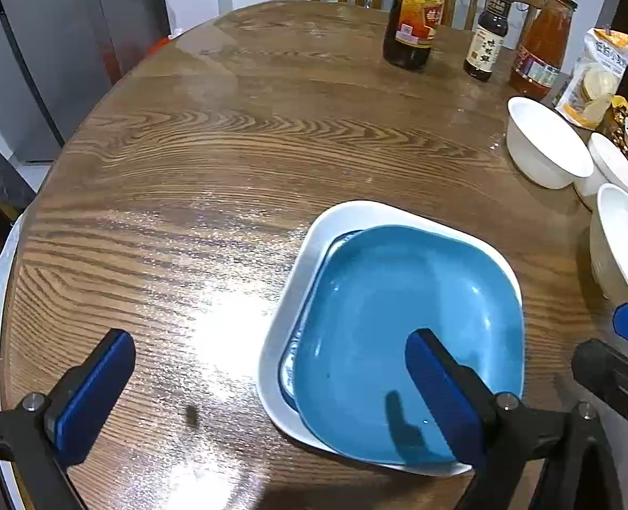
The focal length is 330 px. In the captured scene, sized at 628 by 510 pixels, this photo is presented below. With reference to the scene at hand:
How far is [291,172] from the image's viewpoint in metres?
0.250

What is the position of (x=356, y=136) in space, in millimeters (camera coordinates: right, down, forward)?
(41, -106, 280)

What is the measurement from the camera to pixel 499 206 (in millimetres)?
258

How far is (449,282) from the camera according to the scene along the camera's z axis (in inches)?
7.65

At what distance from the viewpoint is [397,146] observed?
0.917ft

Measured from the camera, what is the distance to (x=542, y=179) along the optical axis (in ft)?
0.858

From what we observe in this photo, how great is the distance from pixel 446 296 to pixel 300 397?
0.355ft

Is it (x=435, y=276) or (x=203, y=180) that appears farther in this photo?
(x=203, y=180)

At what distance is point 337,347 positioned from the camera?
0.171 metres

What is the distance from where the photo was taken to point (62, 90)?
0.833m

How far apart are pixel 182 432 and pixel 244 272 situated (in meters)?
0.107

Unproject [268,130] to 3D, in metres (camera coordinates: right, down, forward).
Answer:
(-0.038, -0.111, 0.274)

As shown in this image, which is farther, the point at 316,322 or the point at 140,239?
the point at 140,239

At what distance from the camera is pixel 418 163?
0.271 metres

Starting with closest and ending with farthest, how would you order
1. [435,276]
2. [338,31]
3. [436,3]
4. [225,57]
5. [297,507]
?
1. [297,507]
2. [435,276]
3. [436,3]
4. [225,57]
5. [338,31]

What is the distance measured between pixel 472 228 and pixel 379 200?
0.081 metres

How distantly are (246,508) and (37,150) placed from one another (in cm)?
171.9

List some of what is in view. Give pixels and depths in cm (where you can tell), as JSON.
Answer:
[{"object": "white square plate", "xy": [326, 231], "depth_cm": 18.8}, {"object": "round wooden table", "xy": [219, 156], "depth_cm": 25.3}, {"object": "blue square plate", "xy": [371, 325], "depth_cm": 18.0}, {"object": "grey fridge", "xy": [23, 23]}]
